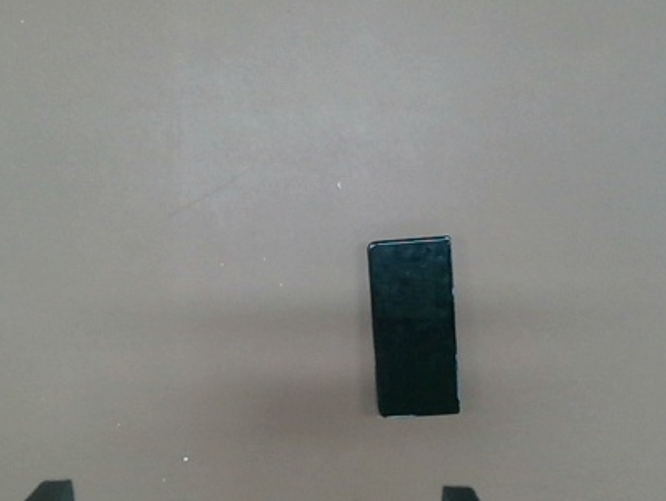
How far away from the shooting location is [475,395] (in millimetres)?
558

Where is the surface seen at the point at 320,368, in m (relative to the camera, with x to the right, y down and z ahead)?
(-0.011, 0.105, 0.555)

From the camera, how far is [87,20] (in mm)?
530

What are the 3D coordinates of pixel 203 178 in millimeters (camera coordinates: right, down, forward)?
(-113, -63, 542)

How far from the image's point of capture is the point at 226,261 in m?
0.55

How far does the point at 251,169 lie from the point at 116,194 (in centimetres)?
12.1

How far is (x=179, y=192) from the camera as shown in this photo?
1.778ft

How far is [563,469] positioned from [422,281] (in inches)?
8.54

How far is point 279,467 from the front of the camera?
1.842 feet

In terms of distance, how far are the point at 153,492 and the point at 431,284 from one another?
0.32 metres

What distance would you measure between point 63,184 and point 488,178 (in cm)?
37.1

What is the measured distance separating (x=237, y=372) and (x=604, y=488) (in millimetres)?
349

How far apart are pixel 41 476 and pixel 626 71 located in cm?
63.3

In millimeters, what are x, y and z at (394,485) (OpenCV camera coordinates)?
(56, 215, 563)

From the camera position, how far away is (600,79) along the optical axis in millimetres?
538

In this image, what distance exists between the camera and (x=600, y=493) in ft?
1.85

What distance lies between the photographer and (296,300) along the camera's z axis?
21.67 inches

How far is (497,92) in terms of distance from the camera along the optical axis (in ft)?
1.77
